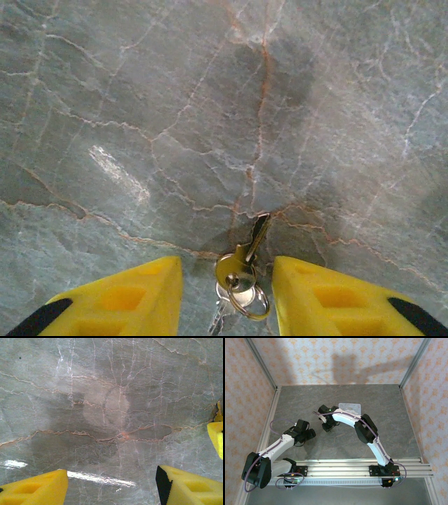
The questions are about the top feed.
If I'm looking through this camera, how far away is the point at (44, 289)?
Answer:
0.106 m
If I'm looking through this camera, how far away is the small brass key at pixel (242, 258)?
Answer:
0.091 m
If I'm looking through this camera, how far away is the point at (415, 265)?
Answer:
0.087 m
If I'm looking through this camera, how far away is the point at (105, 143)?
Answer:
0.086 m
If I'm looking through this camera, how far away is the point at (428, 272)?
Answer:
0.088 m
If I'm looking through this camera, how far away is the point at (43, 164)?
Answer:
0.091 m
